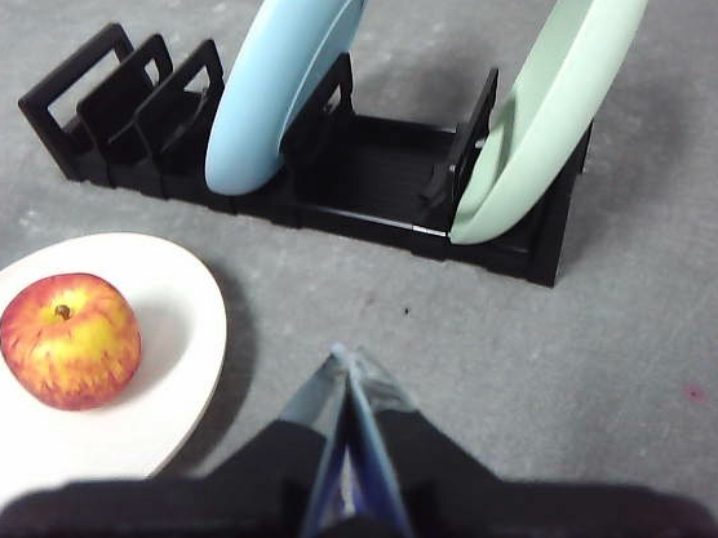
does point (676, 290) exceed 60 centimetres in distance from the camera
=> No.
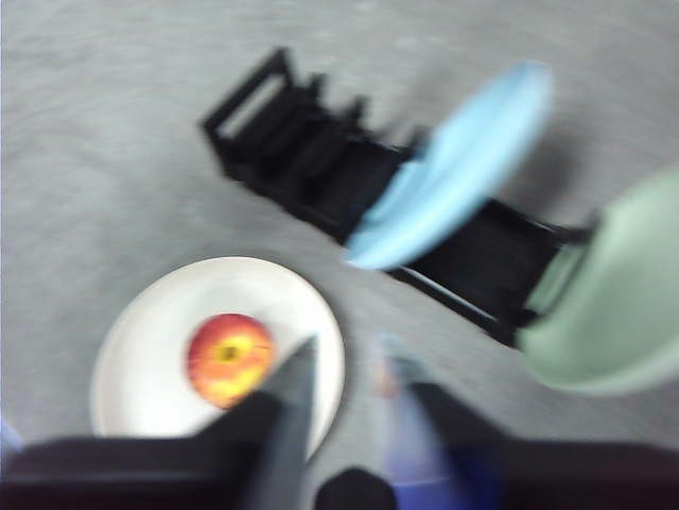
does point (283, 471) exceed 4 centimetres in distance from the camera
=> Yes.
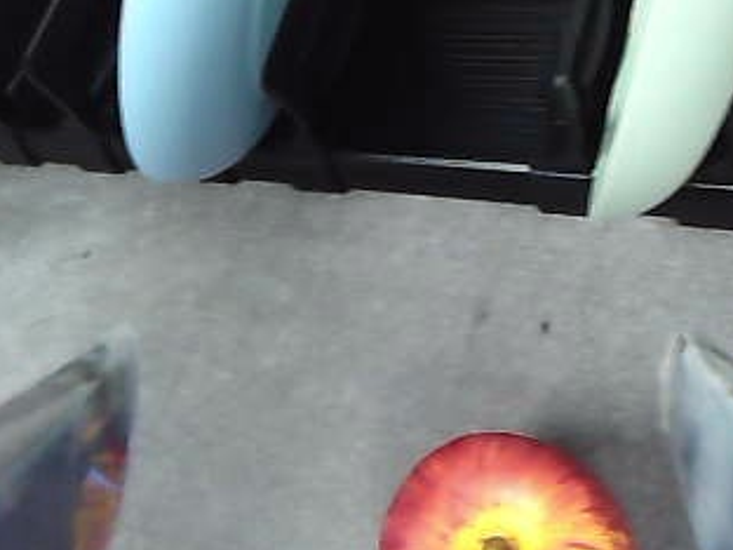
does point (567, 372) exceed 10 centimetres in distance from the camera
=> Yes.
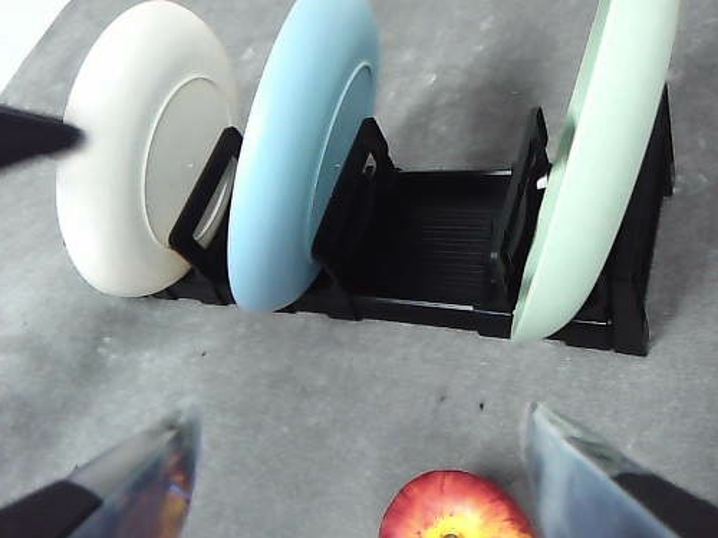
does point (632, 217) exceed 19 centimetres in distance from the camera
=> Yes.
